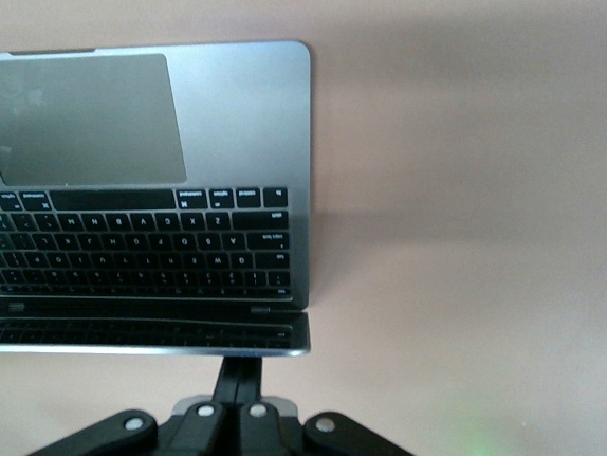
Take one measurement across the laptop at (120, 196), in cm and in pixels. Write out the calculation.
Physical span: about 18.6 cm
Opposite edges: (120, 49), (120, 351)
Apparent span = 351 - 49 = 302 px
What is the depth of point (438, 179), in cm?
28.1
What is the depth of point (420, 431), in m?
0.44
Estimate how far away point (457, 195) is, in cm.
28.7
